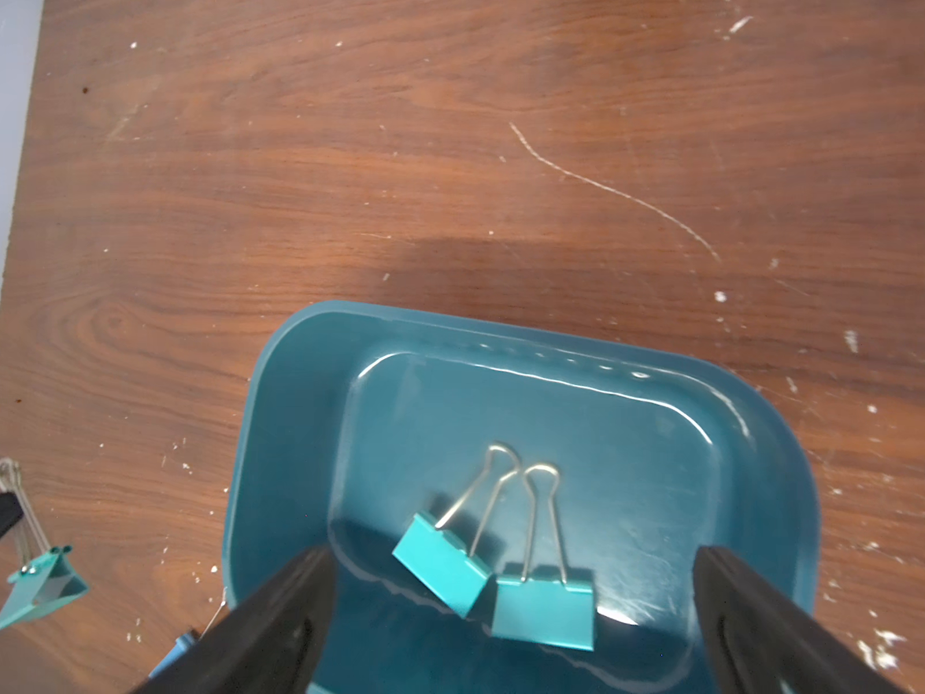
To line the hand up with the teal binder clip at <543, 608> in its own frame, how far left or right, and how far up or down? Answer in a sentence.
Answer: In the gripper's own frame, pointing the fingers straight at the teal binder clip at <543, 608> calls for a shift of 0.022 meters to the right and 0.111 meters down.
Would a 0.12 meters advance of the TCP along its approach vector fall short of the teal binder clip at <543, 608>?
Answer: no
